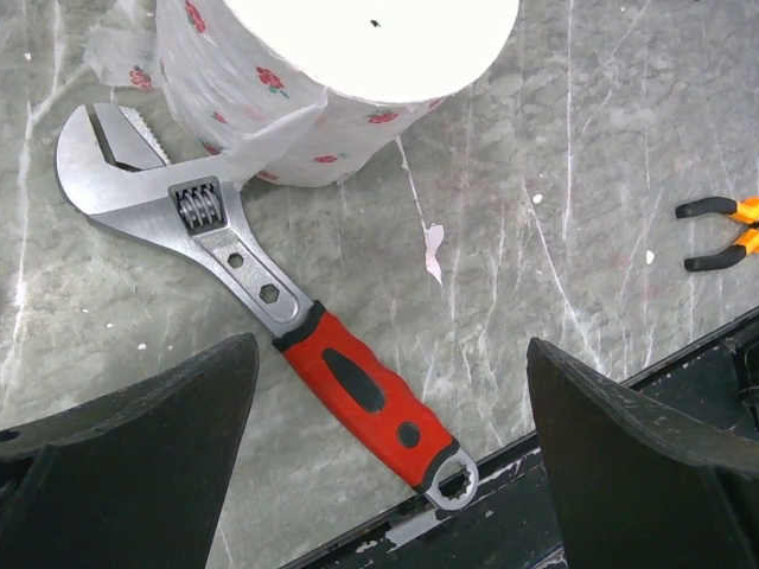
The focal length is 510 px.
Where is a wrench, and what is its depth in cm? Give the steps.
Pixel: (170, 206)
Opposite edges: (69, 117), (445, 427)
Size in pixels = √((445 - 69)² + (427 - 117)²) = 487 px
Real size ≈ 21.7 cm
Distance = focal length × real size / size in pixels = 510 × 21.7 / 487 = 22.7 cm
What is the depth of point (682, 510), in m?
0.067
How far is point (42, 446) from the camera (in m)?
0.067
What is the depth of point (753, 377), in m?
0.398
